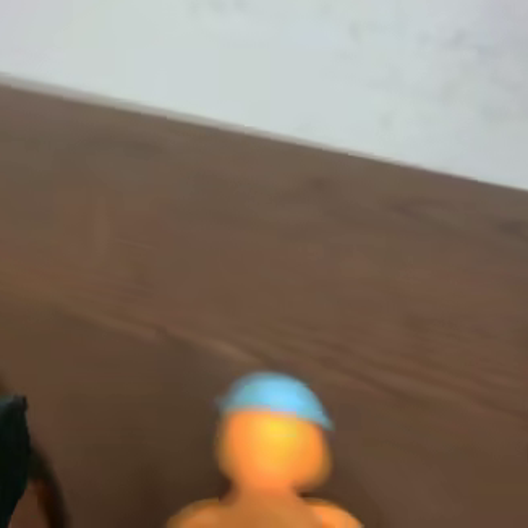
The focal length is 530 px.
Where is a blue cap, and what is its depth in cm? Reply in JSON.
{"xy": [264, 391], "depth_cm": 24.3}
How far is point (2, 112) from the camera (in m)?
0.560
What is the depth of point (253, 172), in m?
0.529
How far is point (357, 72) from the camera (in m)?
0.551
